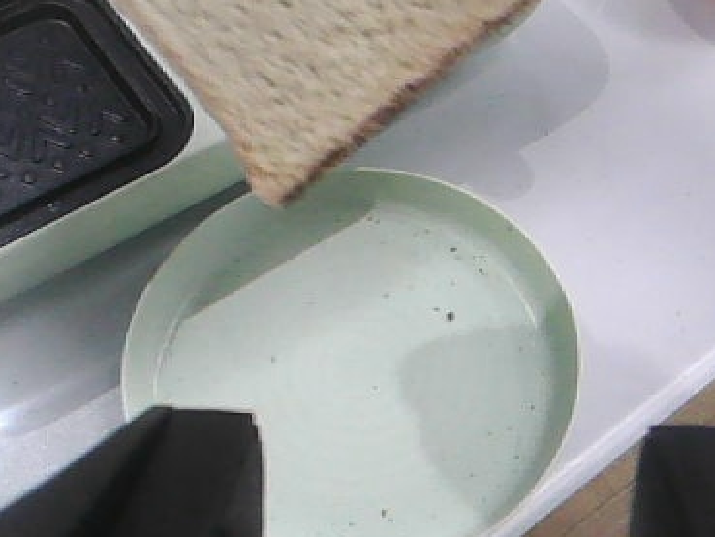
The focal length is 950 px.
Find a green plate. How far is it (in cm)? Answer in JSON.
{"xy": [390, 330], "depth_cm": 41.1}
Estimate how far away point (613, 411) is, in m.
0.401
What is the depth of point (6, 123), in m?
0.401
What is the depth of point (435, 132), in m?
0.479
